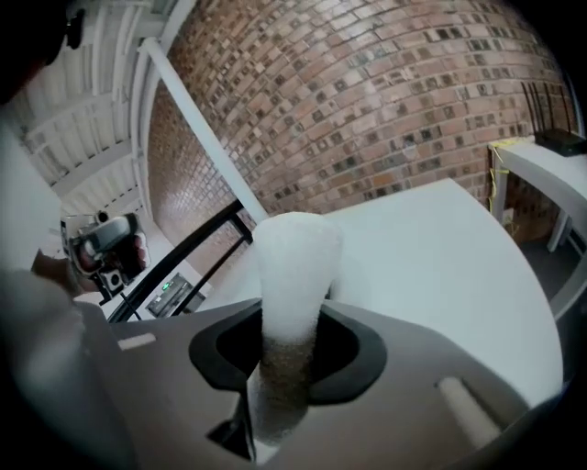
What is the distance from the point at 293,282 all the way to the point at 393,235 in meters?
0.269

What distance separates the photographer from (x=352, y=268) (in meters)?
0.249

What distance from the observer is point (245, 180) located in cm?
89.7

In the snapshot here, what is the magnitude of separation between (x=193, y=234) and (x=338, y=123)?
0.906 metres

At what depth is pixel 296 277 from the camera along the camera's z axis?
0.083 meters

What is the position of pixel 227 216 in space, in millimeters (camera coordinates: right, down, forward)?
(-424, -89, 848)

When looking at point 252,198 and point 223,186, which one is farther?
point 223,186

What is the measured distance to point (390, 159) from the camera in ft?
1.562

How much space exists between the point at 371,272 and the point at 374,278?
1.6 cm

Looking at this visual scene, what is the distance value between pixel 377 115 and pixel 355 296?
0.630 metres

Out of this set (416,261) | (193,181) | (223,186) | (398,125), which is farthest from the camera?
(193,181)

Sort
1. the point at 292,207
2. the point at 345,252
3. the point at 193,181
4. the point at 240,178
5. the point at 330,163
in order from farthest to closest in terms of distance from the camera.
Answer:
1. the point at 193,181
2. the point at 292,207
3. the point at 240,178
4. the point at 330,163
5. the point at 345,252

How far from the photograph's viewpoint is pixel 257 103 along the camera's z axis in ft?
1.770

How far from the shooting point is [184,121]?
74.5 cm

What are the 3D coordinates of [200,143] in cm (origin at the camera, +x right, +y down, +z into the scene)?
(-71.3, -66.3, 84.3)

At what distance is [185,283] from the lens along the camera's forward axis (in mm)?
3639

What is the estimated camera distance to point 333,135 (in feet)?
1.714

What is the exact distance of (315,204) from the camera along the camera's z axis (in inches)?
30.80

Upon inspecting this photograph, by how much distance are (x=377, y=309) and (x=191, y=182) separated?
167.0 centimetres

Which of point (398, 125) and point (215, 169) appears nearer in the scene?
point (398, 125)

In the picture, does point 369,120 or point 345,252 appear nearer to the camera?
point 345,252

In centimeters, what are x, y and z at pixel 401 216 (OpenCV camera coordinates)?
(25.4, -3.2, 27.6)

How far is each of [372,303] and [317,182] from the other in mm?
632
